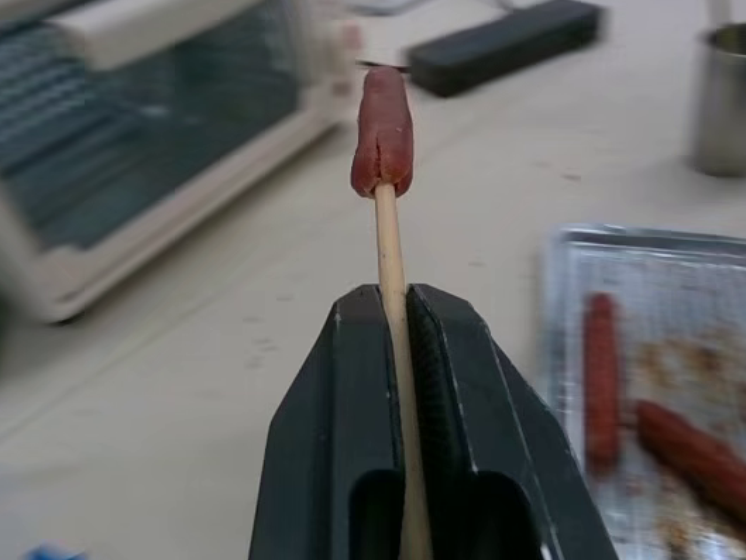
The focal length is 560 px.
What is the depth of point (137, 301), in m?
0.36
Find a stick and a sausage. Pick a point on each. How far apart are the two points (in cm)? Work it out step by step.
Stick: pixel (416, 556), depth ~ 6.8 cm
Sausage: pixel (691, 452), depth ~ 20.7 cm
Difference in the image plane ~ 12.6 cm
Depth difference = 20.7 - 6.8 = 13.9 cm
Total distance = sqrt(difference in the image plane**2 + depth difference**2) = sqrt(12.6**2 + 13.9**2) = 18.8 cm
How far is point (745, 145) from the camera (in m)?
0.35
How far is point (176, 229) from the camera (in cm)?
35.5
